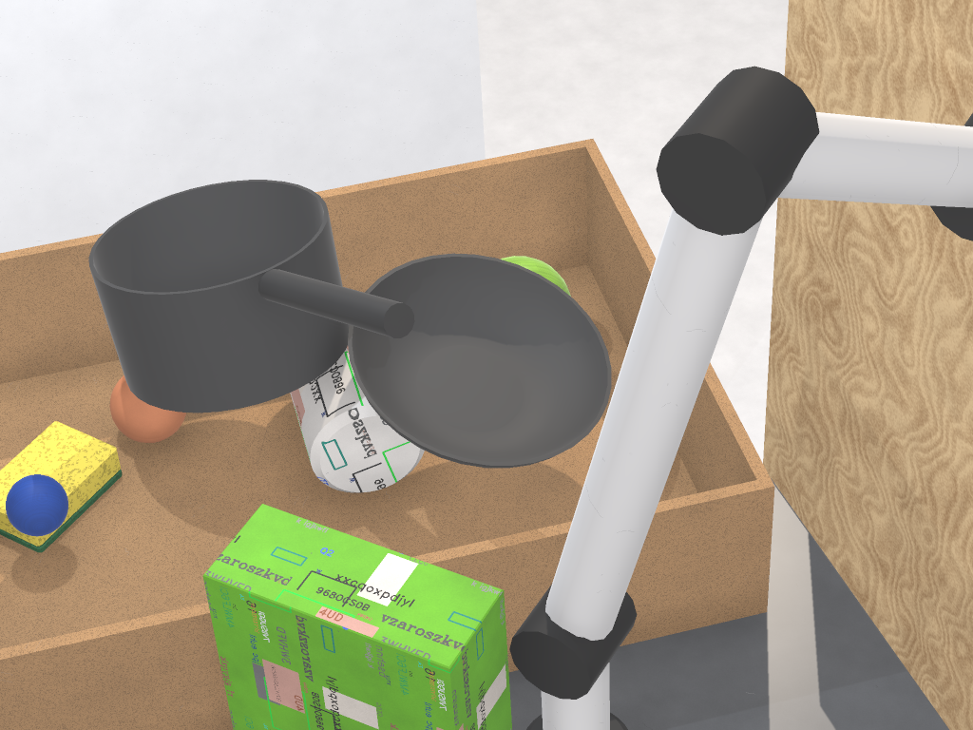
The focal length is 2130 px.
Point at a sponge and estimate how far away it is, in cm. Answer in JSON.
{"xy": [66, 465], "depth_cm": 153.2}
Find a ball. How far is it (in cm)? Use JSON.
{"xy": [36, 505], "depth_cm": 145.3}
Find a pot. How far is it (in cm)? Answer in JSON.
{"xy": [237, 319], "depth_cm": 142.5}
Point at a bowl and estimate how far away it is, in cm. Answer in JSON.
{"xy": [484, 362], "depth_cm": 153.8}
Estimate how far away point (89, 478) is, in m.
1.528
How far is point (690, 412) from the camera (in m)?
1.084
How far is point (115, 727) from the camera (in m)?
1.346
